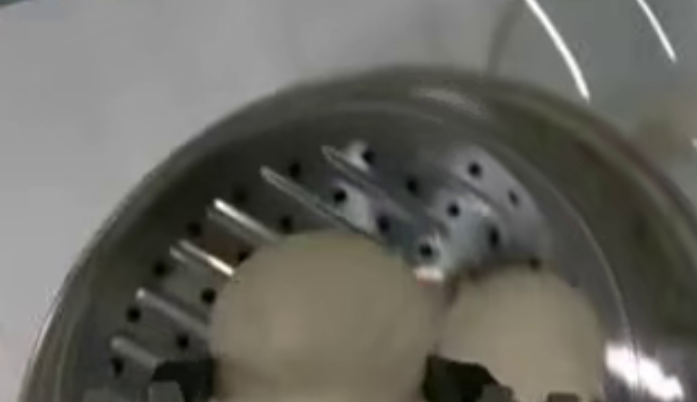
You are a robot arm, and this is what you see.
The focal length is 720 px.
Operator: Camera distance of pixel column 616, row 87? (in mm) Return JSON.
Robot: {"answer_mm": 542}
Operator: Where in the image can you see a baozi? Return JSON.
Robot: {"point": [314, 330]}
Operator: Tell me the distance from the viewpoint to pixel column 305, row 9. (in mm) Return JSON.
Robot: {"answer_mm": 482}
